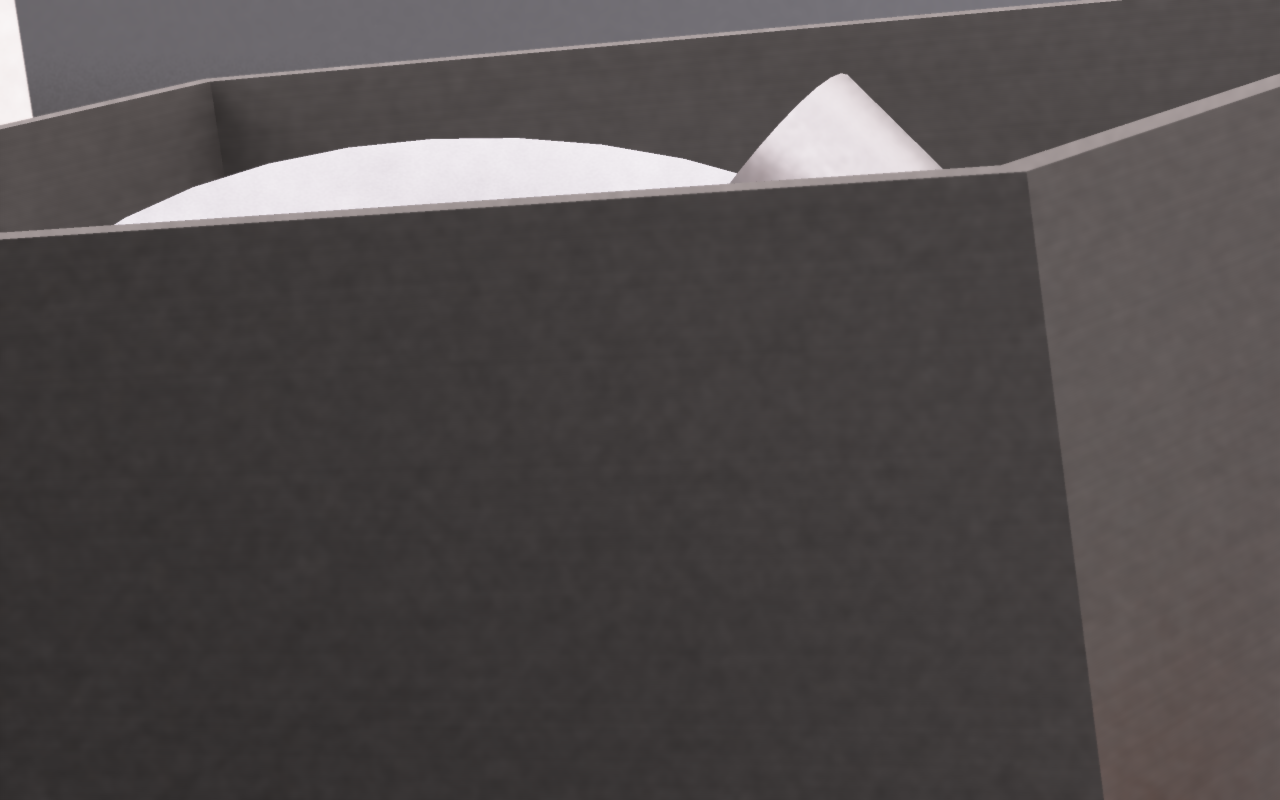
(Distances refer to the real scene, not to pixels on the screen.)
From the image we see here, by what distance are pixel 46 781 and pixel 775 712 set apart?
0.524 feet

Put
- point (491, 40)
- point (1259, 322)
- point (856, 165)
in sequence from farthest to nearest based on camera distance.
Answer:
1. point (491, 40)
2. point (856, 165)
3. point (1259, 322)

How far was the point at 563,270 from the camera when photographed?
733 mm

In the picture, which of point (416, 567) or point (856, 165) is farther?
point (856, 165)

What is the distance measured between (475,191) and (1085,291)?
1.018 ft

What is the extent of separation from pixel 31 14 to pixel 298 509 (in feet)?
3.669

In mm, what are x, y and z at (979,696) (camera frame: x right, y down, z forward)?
(53, 47, 706)

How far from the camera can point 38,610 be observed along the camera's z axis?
81.1 cm

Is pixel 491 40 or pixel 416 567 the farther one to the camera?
pixel 491 40

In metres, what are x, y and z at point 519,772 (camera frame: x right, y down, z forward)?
(-0.020, 0.063, 0.758)

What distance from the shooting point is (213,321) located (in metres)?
0.775

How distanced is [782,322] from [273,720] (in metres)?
0.133

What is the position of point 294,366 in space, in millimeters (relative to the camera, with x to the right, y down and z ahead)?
(-59, -6, 767)

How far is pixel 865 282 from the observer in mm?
702

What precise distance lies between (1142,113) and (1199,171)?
0.874 ft

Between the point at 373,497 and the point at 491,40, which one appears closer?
the point at 373,497

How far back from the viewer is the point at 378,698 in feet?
2.532

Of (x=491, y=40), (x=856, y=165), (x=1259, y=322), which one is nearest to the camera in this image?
(x=1259, y=322)

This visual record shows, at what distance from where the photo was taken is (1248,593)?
74.2 centimetres

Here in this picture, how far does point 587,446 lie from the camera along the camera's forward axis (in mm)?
737

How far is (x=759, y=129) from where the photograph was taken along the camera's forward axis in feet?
3.447

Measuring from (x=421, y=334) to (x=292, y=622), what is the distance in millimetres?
62

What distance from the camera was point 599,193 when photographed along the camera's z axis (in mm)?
736
